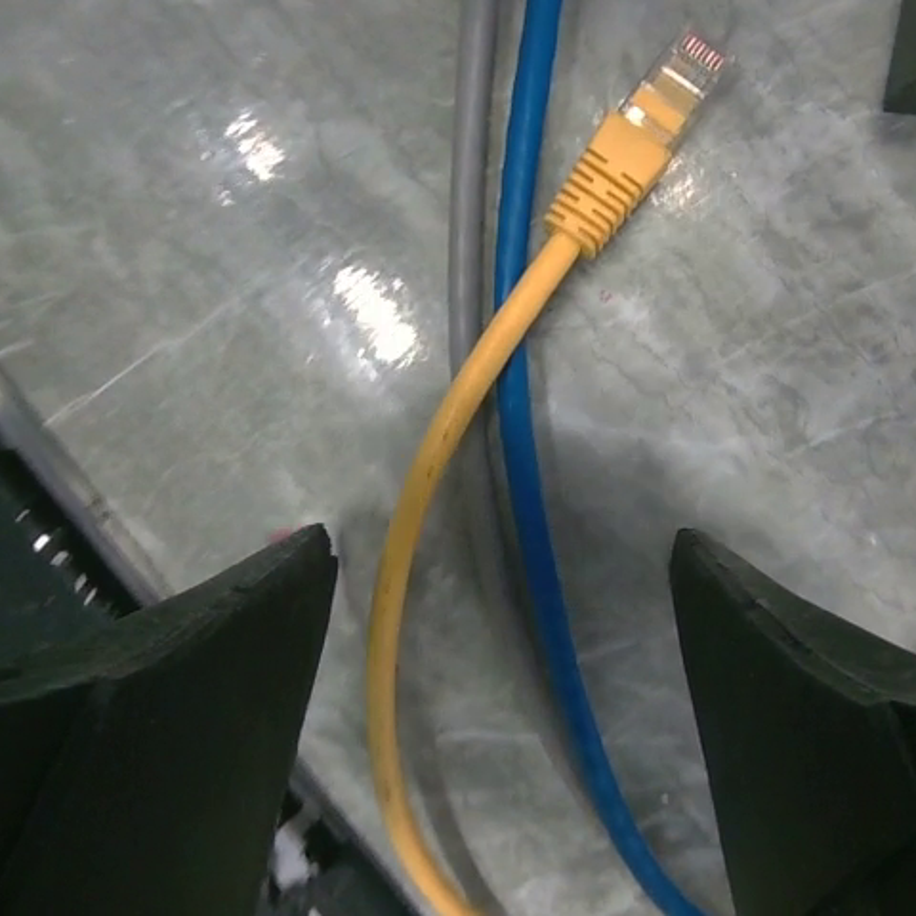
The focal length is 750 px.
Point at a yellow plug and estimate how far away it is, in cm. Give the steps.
Pixel: (628, 153)
Edges: (606, 120), (666, 163)
Apparent size = √((666 - 606)² + (163 - 120)²) = 74 px
True size ≈ 1.3 cm
Distance = focal length × true size / apparent size = 750 × 1.3 / 74 = 13.2 cm
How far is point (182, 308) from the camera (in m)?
0.153
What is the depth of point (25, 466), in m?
0.162
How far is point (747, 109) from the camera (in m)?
0.137
